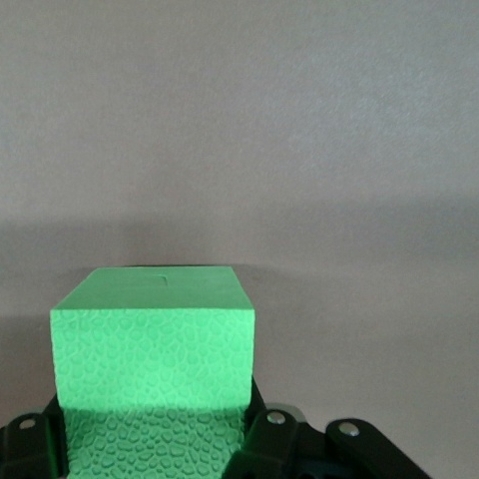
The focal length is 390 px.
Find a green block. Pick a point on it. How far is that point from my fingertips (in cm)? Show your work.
Where the fingertips would meet: at (161, 381), depth ≈ 16.4 cm
Green block: at (152, 343), depth ≈ 11.3 cm
Forward = object depth - fingertip depth = 11.3 - 16.4 = -5.1 cm
Right of the fingertips ≈ 0.1 cm
Down from the fingertips ≈ -3.0 cm
Total distance = √(forward² + right² + down²) = √((-5.1)² + 0.1² + (-3.0)²) = 5.9 cm
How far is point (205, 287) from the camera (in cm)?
13.9
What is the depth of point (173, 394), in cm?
11.5
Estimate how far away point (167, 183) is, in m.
0.18
